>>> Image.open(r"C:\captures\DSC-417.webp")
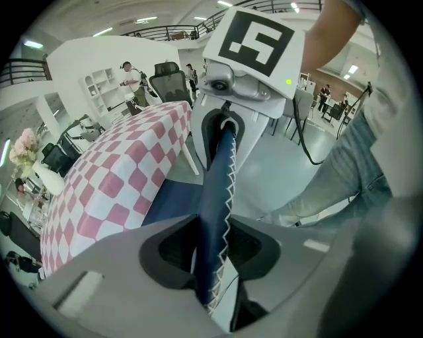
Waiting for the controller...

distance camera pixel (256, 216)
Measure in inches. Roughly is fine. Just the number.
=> 30
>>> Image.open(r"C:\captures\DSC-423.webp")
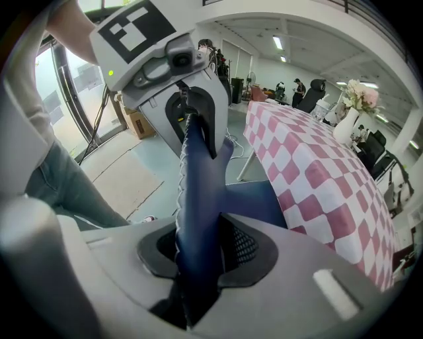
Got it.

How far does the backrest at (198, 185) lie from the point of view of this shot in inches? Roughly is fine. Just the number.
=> 4
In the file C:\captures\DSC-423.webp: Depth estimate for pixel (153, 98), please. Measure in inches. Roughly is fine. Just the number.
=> 3
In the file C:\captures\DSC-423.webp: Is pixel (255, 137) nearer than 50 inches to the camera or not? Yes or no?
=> Yes
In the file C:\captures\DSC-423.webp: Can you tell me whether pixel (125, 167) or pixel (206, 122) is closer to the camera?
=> pixel (206, 122)
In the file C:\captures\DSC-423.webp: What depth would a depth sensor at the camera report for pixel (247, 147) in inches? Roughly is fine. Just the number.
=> 54
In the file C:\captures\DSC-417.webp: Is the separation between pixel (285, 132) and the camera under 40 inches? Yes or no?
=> No
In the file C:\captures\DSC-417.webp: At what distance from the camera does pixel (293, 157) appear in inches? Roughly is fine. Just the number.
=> 43
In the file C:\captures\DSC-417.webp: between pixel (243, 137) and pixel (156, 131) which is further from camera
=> pixel (156, 131)
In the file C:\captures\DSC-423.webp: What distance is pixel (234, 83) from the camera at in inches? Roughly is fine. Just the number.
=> 115
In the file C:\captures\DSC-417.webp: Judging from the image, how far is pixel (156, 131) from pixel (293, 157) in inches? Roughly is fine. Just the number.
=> 63
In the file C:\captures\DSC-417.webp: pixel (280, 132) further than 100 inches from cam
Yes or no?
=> No
